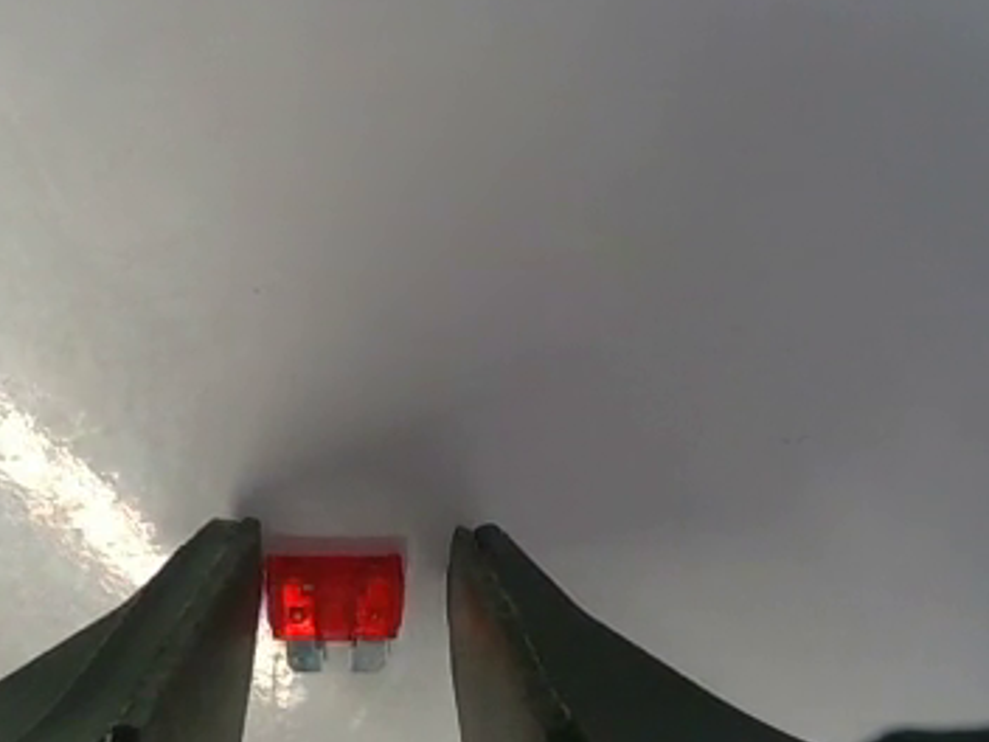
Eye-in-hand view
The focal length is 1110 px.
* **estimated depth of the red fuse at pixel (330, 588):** 0.149 m.
